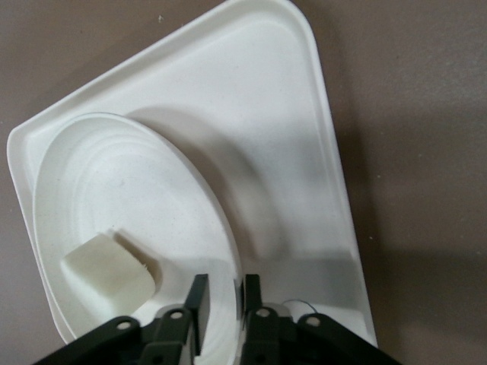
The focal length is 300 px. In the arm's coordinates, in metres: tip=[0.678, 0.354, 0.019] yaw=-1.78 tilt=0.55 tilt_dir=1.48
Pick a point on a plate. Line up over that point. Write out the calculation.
Plate: at (116, 180)
Spot straight below the gripper: (234, 283)
Offset right in the picture ≈ -0.092 m
Offset up in the picture ≈ 0.055 m
Picture right, in the arm's axes = (cos(yaw), sin(yaw)) = (cos(-1.78), sin(-1.78)) = (-0.208, -0.978)
Picture up, in the arm's axes = (-sin(yaw), cos(yaw)) = (0.978, -0.208)
Move = offset right × picture right + offset up × picture up = -0.092 × (-0.208, -0.978) + 0.055 × (0.978, -0.208) = (0.073, 0.079) m
Goal = tip + move = (0.678, 0.354) + (0.073, 0.079) = (0.751, 0.433) m
Distance to move = √(0.073² + 0.079²) = 0.108 m
Lined up before the move (within 0.02 m)? 0.108 ≥ 0.02, so no
